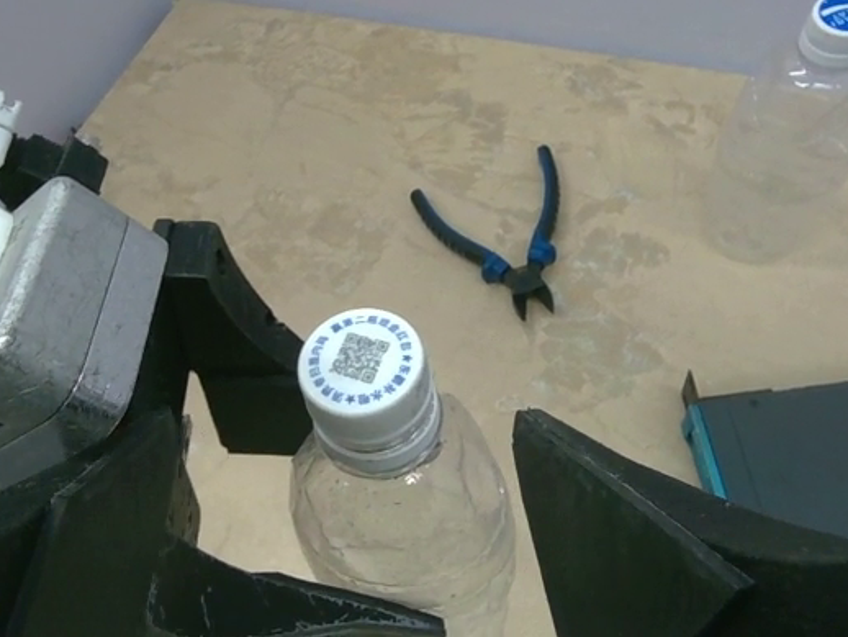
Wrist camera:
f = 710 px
In a camera coordinate system whose z axis points into the scene, would the pliers at pixel (x=523, y=280) sit at a higher z than the bottle at pixel (x=396, y=485)?
yes
Which fits the blank to make this true, farther from or closer to: 'the pliers at pixel (x=523, y=280) is ___ the camera than the bottle at pixel (x=396, y=485)'?
farther from
Loading items starting from the right side of the image, is the white cap at pixel (x=364, y=364) loaded before or after the pliers at pixel (x=523, y=280)?
after
Of the two ends of the x-interval covering the pliers at pixel (x=523, y=280) and the white cap at pixel (x=364, y=364), which, right or left, is set by the white cap at pixel (x=364, y=364)?
left
